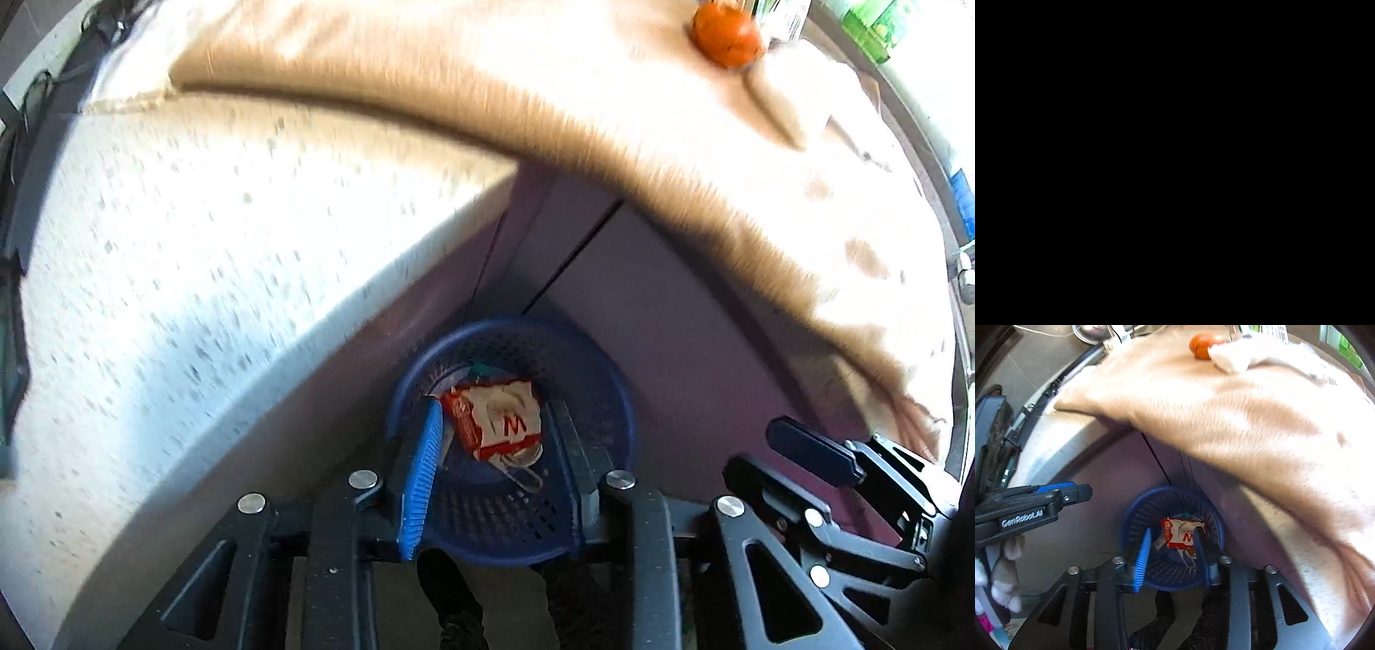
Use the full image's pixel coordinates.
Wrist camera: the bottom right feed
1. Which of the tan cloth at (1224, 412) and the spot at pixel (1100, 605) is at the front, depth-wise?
The spot at pixel (1100, 605)
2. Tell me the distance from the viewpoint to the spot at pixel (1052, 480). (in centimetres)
Approx. 19.1 cm
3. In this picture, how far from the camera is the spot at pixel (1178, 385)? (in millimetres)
Approx. 115 mm
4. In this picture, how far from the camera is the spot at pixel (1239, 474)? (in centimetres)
Approx. 8.5 cm
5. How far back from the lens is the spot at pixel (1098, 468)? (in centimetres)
Approx. 24.8 cm
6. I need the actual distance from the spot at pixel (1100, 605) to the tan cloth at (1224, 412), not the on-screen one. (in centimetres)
Approx. 12.9 cm
